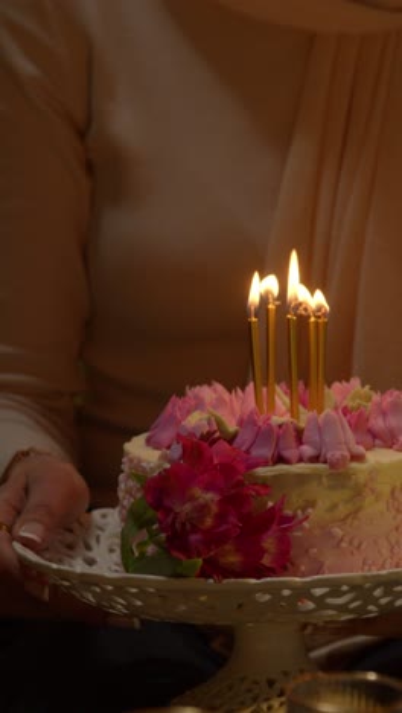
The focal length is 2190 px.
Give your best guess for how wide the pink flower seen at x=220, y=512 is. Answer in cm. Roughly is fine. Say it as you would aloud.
eight centimetres
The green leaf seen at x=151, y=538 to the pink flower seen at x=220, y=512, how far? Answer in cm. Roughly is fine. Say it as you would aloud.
four centimetres
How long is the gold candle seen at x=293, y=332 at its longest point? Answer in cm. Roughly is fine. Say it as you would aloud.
ten centimetres
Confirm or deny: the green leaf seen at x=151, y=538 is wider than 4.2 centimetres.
no
